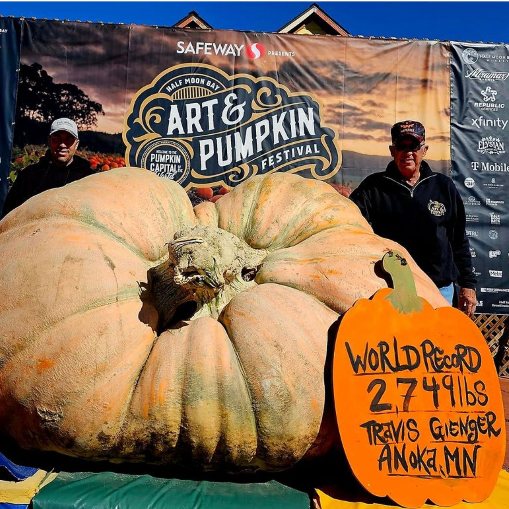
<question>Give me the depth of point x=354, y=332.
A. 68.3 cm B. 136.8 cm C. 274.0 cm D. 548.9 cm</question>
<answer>C.</answer>
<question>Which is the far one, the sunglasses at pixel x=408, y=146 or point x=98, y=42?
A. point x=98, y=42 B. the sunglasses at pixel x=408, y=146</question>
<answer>A.</answer>
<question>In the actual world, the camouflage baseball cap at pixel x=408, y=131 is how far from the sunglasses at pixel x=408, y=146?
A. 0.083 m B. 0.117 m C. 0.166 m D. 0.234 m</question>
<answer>A.</answer>
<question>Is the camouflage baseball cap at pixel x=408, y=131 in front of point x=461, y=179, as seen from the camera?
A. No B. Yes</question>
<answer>B.</answer>
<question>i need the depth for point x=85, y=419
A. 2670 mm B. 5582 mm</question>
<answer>A.</answer>
